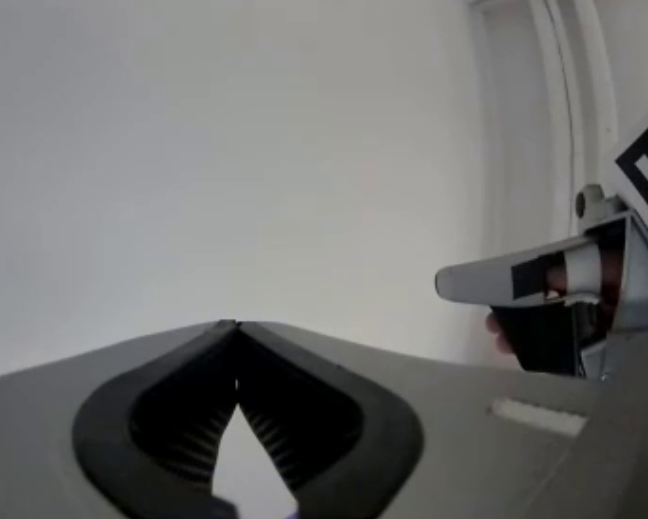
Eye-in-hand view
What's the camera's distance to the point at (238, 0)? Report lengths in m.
0.347 m
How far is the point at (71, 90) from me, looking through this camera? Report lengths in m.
0.225 m
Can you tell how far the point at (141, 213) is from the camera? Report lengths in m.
0.339 m
